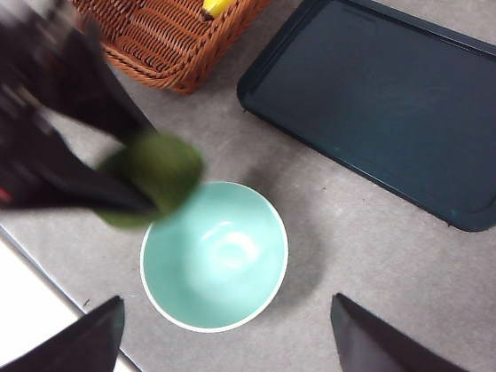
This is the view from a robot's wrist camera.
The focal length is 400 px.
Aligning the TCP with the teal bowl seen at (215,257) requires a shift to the left.
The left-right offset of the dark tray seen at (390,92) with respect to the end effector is 15 cm to the right.
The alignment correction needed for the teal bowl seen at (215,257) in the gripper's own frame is 1 cm to the left and 10 cm down.
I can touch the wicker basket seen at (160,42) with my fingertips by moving 8 cm to the left, 9 cm up and 39 cm forward.
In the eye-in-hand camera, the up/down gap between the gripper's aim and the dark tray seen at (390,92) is 4 cm up.
